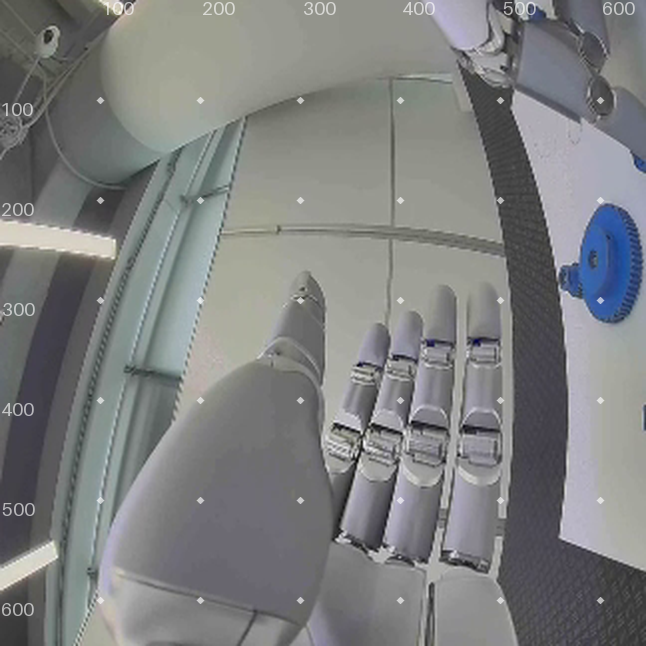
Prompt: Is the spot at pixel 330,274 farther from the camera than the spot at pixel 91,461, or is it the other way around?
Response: The spot at pixel 91,461

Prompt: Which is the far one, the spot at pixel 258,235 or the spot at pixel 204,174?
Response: The spot at pixel 204,174

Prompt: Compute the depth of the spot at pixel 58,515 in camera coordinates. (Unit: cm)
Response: Roughly 96.9 centimetres

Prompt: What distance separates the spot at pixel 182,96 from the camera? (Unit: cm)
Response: Roughly 114.1 centimetres

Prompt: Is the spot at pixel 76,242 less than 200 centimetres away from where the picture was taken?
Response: Yes

